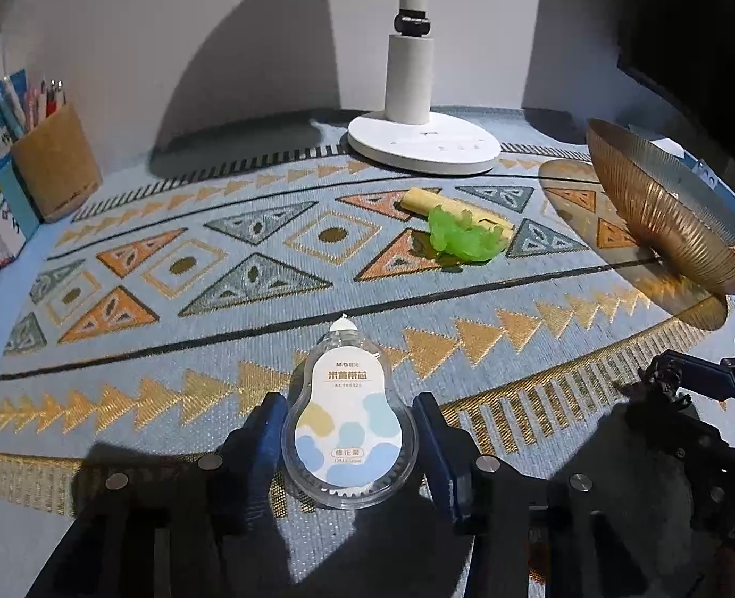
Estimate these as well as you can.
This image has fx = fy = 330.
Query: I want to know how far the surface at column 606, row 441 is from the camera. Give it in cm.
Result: Roughly 11.4 cm from the viewpoint.
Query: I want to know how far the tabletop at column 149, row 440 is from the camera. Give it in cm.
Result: Roughly 11.0 cm from the viewpoint.
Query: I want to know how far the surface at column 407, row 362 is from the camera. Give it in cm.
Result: Roughly 14.4 cm from the viewpoint.
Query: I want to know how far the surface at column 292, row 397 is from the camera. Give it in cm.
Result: Roughly 13.0 cm from the viewpoint.
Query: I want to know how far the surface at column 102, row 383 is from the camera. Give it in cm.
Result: Roughly 12.5 cm from the viewpoint.
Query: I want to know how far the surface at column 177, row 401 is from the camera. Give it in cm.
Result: Roughly 12.4 cm from the viewpoint.
